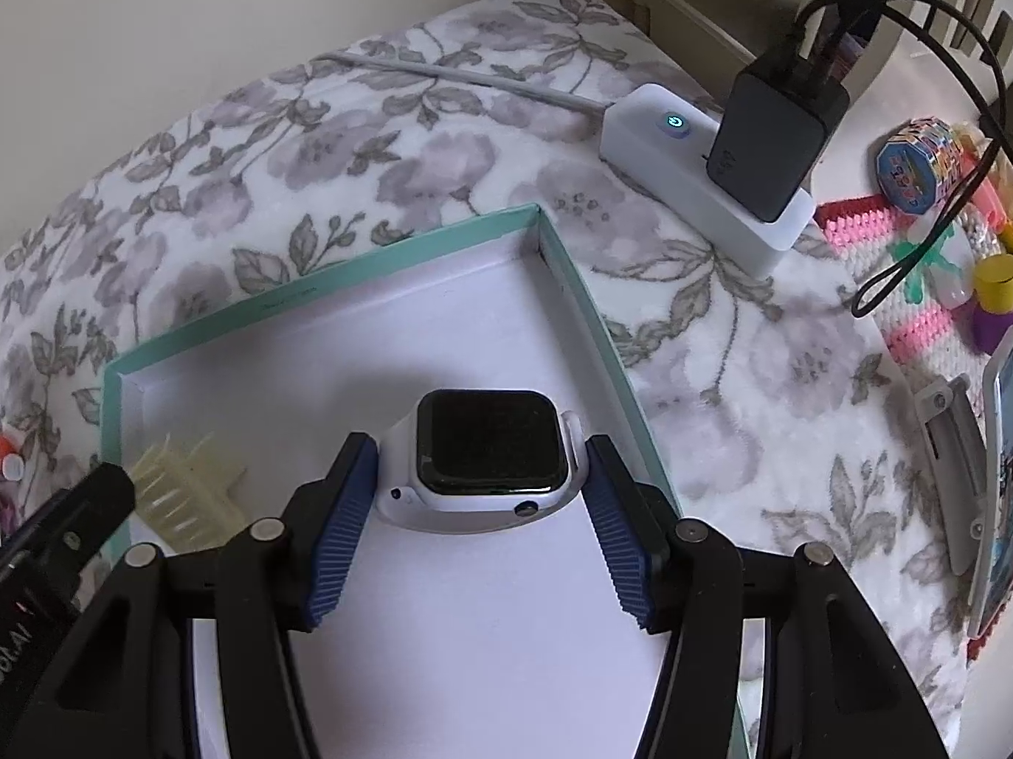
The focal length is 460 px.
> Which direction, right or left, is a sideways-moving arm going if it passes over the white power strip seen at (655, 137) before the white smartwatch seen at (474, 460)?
left
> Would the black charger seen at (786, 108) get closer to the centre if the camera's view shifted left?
no
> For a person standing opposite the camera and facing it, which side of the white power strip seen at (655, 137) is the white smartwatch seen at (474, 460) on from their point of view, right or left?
right
